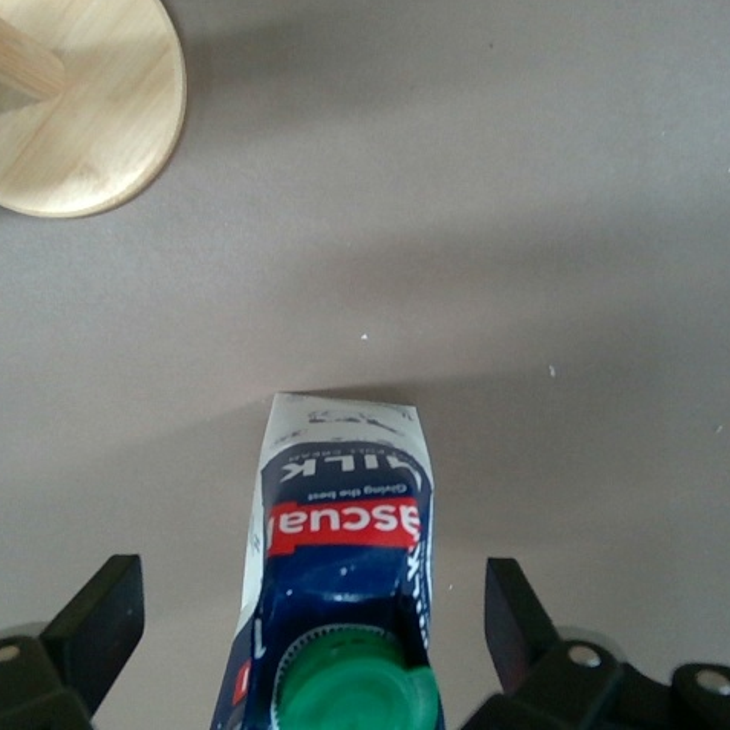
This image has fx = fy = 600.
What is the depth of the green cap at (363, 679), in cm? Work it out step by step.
Physical size ≈ 3.3 cm
Opposite edges: (282, 679), (433, 679)
Size in pixels = 433 − 282 = 151 px
Depth = focal length × physical size ÷ size in pixels = 600 × 3.3 ÷ 151 = 13.1 cm
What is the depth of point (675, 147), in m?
0.29
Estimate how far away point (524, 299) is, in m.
0.30
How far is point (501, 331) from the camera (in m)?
0.31
